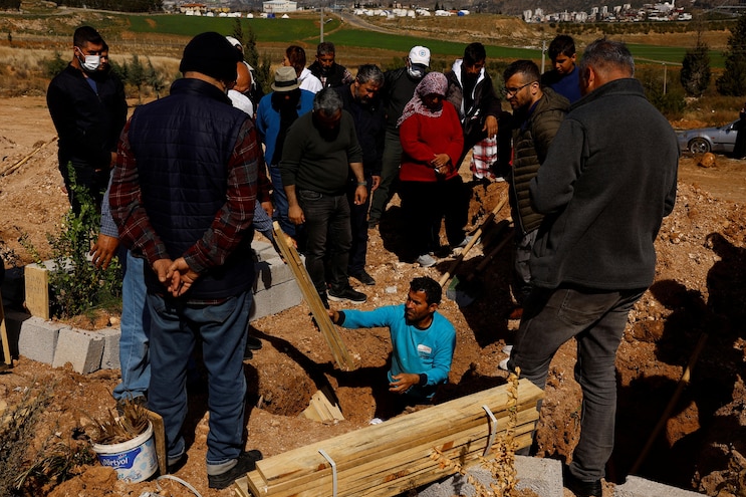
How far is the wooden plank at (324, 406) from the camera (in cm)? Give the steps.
Endpoints: (314, 393), (343, 420)
True size ≈ 32.0 cm
Size in pixels = √((343 − 314)² + (420 − 393)²) = 40 px
Focal length ≈ 660 px
Distance from the camera = focal length × true size / size in pixels = 660 × 32.0 / 40 = 528.0 cm
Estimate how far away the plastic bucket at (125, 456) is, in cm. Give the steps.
Endpoints: (94, 451), (153, 428)
True size ≈ 30.5 cm
Size in pixels = √((153 − 94)² + (451 − 428)²) = 63 px
Distance from the camera = focal length × true size / size in pixels = 660 × 30.5 / 63 = 319.5 cm
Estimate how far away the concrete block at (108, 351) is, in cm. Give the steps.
Endpoints: (109, 327), (109, 369)
True size ≈ 28.3 cm
Size in pixels = 369 − 327 = 42 px
Distance from the camera = focal length × true size / size in pixels = 660 × 28.3 / 42 = 444.7 cm
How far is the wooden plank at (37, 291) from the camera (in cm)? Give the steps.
Endpoints: (36, 264), (37, 317)
True size ≈ 37.4 cm
Size in pixels = √((37 − 36)² + (317 − 264)²) = 53 px
Distance from the camera = focal length × true size / size in pixels = 660 × 37.4 / 53 = 465.7 cm
